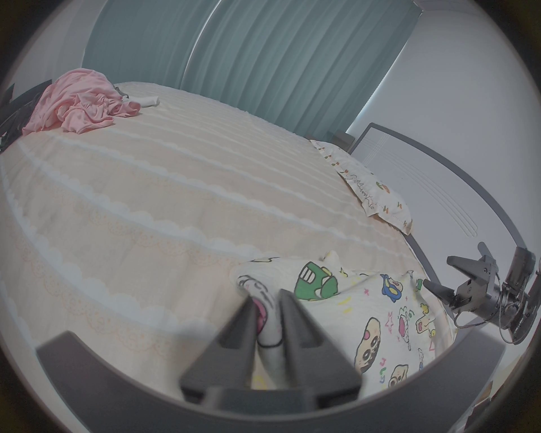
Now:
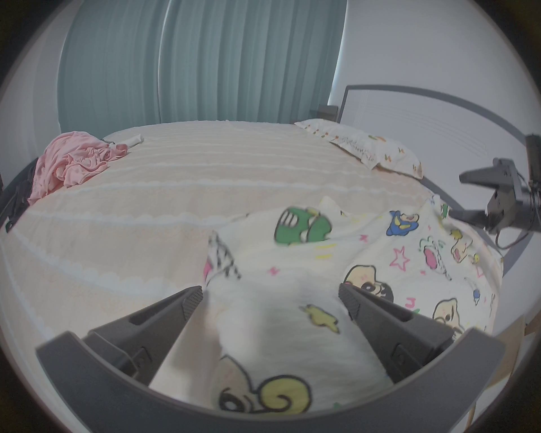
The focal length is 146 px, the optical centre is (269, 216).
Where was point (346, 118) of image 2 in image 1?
[359, 152]
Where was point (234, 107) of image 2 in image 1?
[258, 100]
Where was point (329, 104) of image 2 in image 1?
[347, 132]
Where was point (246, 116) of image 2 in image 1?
[266, 114]
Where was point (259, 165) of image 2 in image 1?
[273, 185]
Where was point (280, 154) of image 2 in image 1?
[294, 176]
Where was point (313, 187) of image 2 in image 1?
[318, 228]
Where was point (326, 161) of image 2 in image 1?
[332, 197]
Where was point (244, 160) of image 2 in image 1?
[259, 173]
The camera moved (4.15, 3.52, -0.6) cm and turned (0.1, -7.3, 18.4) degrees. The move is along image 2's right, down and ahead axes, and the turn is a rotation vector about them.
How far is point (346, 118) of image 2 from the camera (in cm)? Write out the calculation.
Same point in image 1: (359, 152)
Lens distortion: too large to triangulate
Depth by eye ≈ 96.9 cm
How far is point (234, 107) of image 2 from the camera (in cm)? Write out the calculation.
Same point in image 1: (258, 100)
Lens distortion: too large to triangulate
Depth by eye ≈ 114.1 cm
